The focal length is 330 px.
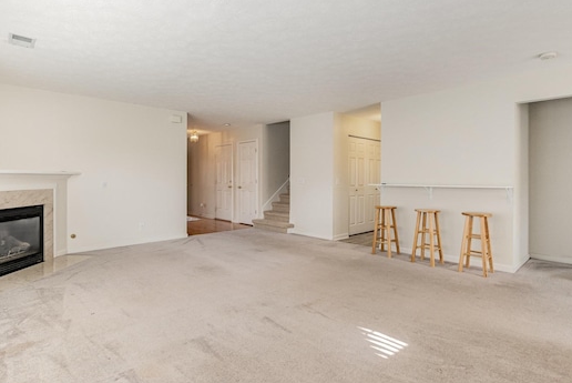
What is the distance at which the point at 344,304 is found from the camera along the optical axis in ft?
10.5

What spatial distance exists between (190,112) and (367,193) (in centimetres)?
427

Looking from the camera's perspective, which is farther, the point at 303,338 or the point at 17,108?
the point at 17,108

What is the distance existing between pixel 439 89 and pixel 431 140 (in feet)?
2.48

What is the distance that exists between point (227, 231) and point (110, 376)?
5542mm

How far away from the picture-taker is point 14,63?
12.3 feet

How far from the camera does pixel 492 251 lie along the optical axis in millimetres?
4637

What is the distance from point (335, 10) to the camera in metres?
2.65

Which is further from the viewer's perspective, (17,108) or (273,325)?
(17,108)

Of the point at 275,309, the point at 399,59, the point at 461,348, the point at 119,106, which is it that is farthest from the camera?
the point at 119,106

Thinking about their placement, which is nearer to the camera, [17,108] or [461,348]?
[461,348]

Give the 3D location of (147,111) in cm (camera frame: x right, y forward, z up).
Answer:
(-260, 610, 150)

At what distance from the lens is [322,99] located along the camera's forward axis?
5603 mm

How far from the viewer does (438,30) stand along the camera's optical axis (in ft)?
9.92

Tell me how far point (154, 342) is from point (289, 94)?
405 cm

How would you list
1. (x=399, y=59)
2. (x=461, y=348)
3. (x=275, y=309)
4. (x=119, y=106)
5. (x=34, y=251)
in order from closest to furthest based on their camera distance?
(x=461, y=348) < (x=275, y=309) < (x=399, y=59) < (x=34, y=251) < (x=119, y=106)

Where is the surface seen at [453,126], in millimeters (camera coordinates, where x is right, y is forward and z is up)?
(2454, 4915, 959)

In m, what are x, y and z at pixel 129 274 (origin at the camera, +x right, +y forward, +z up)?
(-1.97, 4.08, -1.04)

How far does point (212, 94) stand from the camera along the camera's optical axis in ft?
17.2

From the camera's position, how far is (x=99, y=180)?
555 cm

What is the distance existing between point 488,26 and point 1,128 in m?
6.10

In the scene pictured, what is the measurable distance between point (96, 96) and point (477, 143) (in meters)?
5.85

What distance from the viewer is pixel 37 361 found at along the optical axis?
6.97ft
